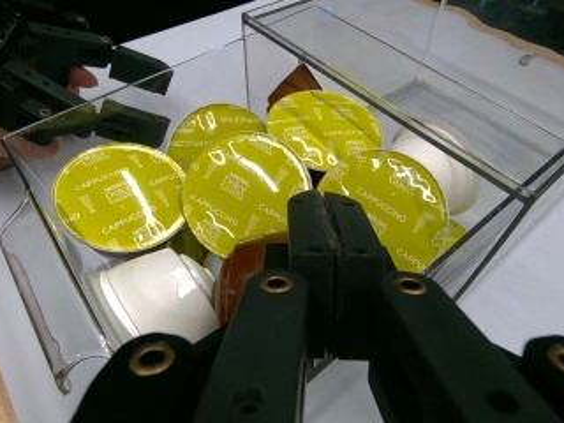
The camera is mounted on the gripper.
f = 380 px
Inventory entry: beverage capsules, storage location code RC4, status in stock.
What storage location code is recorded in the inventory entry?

The recorded storage location code is RC4.

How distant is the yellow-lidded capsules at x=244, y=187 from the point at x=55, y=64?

17.3 centimeters

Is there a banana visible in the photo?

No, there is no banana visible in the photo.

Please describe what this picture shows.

The picture shows a dark gripper in front of a clear plastic container holding several capsules with yellow-green lids on a white surface, with another dark gripper and part of a hand at the left.

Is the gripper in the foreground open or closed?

The gripper in the foreground appears to be closed.

